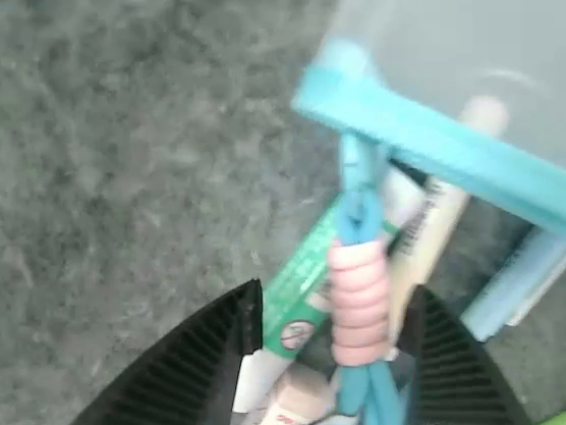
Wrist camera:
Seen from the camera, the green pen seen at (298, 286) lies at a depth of 12.8 cm.
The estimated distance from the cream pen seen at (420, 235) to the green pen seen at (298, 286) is 3.8 cm.
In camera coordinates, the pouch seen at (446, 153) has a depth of 10.1 cm.
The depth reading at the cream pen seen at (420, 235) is 13.0 cm.
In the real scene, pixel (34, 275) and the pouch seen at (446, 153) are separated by 12.3 cm, point to point.
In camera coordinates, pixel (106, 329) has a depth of 14.6 cm.
